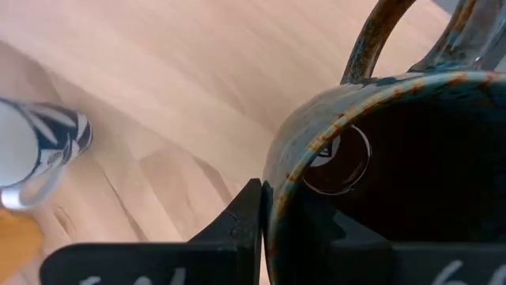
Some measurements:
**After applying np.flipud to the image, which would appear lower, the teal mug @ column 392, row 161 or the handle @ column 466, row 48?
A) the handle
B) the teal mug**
A)

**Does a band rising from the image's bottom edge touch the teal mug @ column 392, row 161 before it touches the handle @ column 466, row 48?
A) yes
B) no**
A)

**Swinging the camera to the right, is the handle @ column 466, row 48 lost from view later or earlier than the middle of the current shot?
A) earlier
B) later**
B)

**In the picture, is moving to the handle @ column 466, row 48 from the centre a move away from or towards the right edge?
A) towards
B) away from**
A)

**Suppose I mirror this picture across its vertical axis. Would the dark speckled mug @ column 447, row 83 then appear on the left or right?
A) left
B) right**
A)

